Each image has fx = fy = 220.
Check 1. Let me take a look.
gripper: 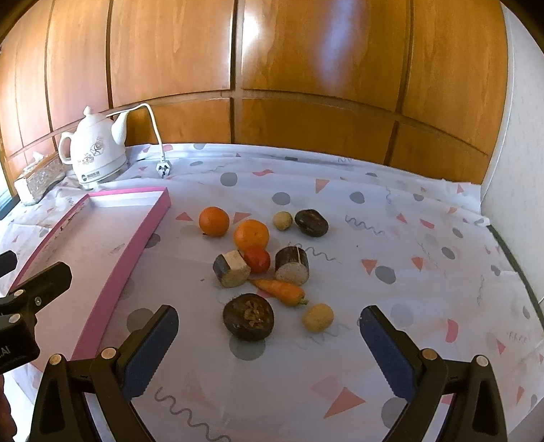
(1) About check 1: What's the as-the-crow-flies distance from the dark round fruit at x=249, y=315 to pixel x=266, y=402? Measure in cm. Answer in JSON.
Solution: {"value_cm": 7.3}
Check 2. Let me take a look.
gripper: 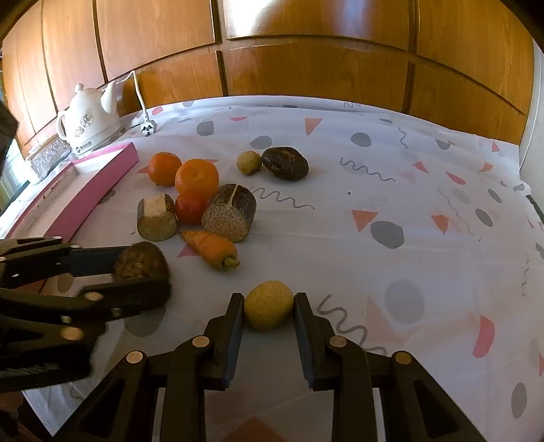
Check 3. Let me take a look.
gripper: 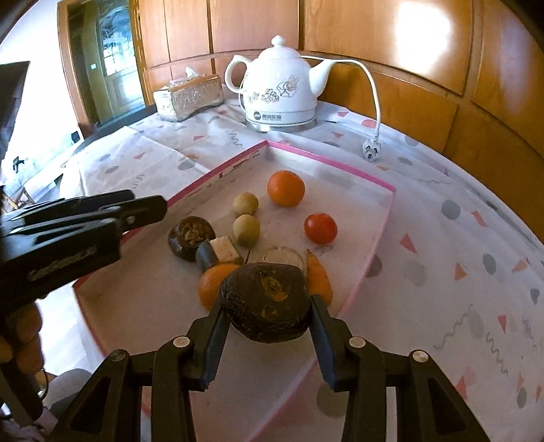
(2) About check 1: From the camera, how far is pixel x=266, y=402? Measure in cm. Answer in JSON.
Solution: {"value_cm": 12.3}
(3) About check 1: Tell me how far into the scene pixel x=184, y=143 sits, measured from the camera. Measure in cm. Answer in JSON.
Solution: {"value_cm": 51.9}
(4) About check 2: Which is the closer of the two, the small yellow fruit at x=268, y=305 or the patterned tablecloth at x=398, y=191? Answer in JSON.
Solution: {"value": "small yellow fruit"}
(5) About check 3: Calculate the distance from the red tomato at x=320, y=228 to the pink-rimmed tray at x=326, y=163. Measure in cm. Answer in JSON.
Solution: {"value_cm": 11.4}
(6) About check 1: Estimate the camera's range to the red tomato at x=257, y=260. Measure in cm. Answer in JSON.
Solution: {"value_cm": 22.4}
